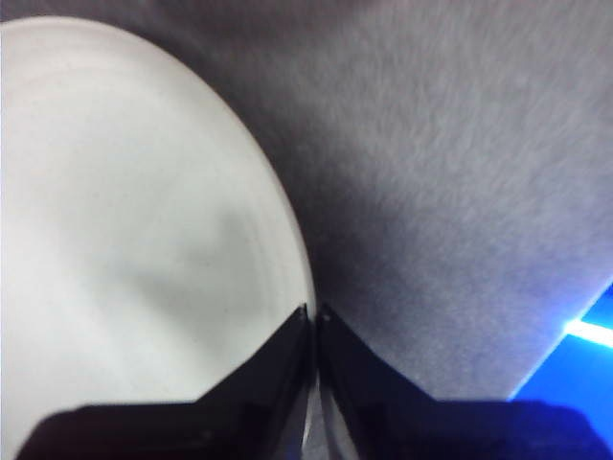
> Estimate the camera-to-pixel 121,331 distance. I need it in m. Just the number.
0.174
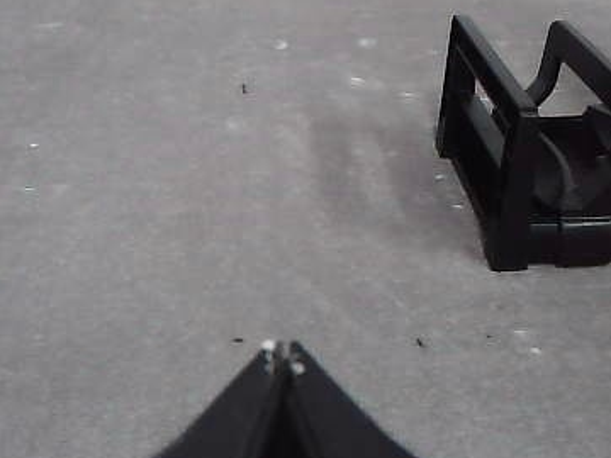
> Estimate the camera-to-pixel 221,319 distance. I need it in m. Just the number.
0.318
